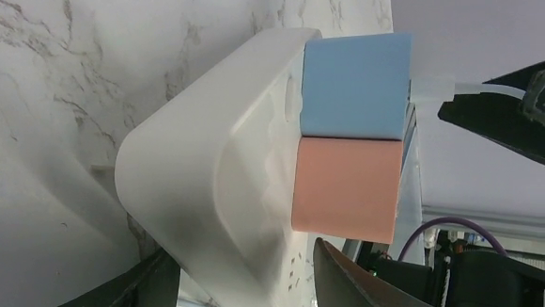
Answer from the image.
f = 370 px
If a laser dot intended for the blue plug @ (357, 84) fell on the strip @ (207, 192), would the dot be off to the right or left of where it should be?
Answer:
left
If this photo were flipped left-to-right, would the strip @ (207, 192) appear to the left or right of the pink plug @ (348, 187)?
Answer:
right
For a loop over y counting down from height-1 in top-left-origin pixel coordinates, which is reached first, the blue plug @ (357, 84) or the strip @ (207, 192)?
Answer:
the strip
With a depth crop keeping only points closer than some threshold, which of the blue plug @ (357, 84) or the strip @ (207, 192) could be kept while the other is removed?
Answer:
the strip
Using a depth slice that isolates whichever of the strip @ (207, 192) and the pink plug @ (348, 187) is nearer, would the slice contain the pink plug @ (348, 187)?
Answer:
no
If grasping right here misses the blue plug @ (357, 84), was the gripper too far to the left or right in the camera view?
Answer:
left
